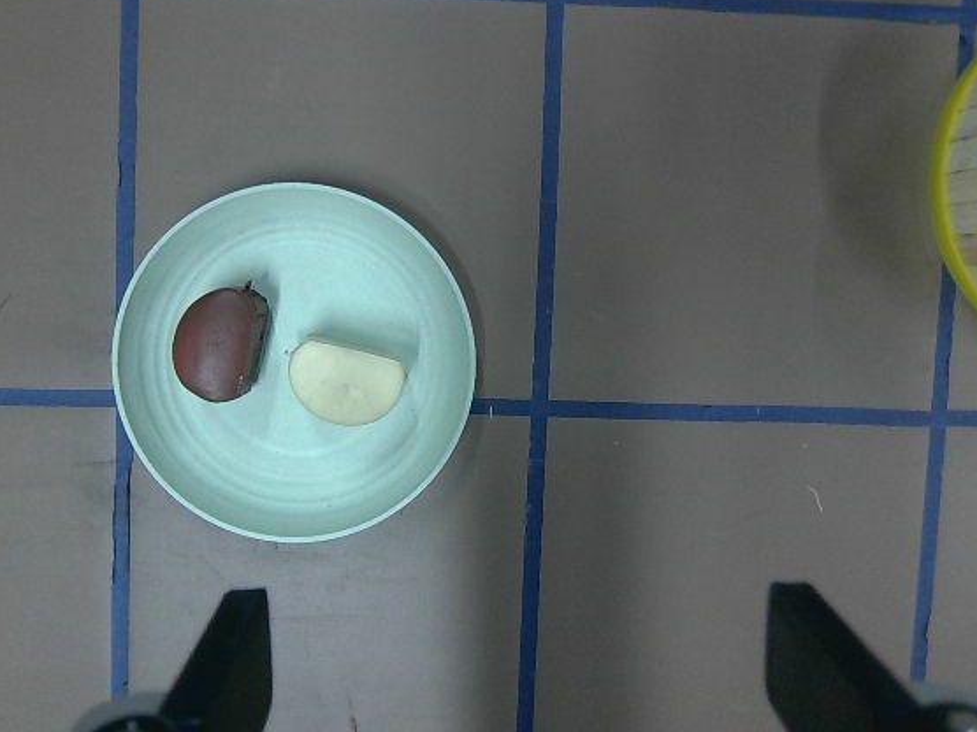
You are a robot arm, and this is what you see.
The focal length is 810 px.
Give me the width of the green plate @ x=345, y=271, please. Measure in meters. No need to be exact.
Looks like 0.20 m.
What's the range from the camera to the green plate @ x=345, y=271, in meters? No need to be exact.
About 0.47 m.
